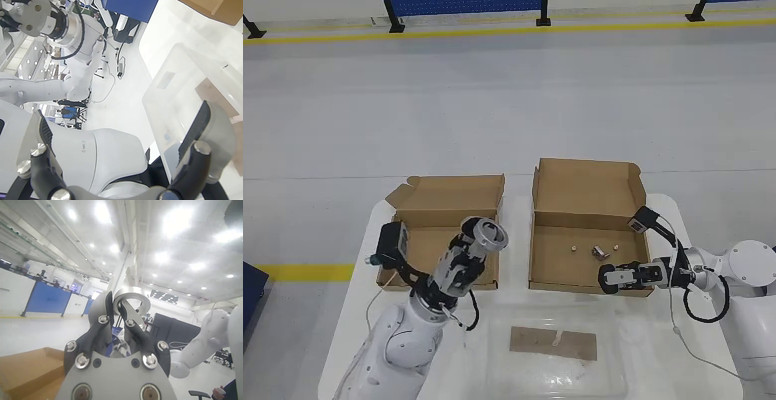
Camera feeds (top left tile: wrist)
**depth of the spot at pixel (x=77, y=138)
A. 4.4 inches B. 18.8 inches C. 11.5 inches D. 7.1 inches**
B

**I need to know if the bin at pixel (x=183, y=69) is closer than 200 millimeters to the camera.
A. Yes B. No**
B

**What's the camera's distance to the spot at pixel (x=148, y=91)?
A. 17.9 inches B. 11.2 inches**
A

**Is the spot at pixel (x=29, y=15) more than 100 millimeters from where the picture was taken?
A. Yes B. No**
A

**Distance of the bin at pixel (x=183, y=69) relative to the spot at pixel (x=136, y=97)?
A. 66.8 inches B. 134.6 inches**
A

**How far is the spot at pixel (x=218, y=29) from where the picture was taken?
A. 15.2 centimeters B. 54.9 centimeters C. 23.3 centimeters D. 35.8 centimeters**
D

